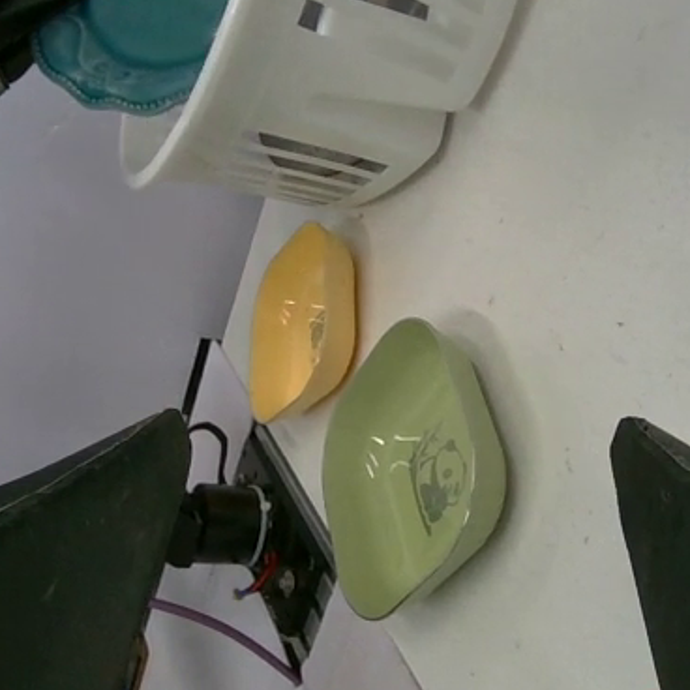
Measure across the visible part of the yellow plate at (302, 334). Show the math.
Actual size: about 14.3 cm
Opposite edges: (300, 411), (307, 223)
Size in the image = sqrt((307 - 300)^2 + (411 - 223)^2) = 188 px
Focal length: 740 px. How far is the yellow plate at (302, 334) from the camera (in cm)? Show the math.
Depth = focal length * actual size / size in the image = 740 * 14.3 / 188 = 56.3 cm
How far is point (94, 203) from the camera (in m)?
0.756
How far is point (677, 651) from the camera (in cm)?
11.1
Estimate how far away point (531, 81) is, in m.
0.410
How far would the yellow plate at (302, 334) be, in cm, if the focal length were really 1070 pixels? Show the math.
Depth = focal length * actual size / size in the image = 1070 * 14.3 / 188 = 81.4 cm
